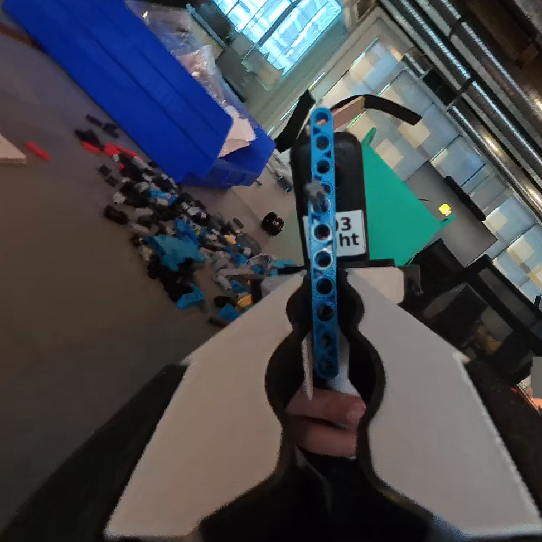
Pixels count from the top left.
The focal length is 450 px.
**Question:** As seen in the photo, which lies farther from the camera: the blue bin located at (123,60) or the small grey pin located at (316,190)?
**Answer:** blue bin

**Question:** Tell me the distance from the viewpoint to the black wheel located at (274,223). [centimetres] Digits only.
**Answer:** 69.6

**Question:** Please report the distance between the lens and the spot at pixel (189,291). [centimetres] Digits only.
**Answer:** 35.7

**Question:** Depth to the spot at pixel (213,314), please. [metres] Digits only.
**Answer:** 0.367

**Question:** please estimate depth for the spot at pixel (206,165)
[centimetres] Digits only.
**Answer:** 53.7

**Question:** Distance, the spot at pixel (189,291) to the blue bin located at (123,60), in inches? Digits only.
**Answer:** 12.5

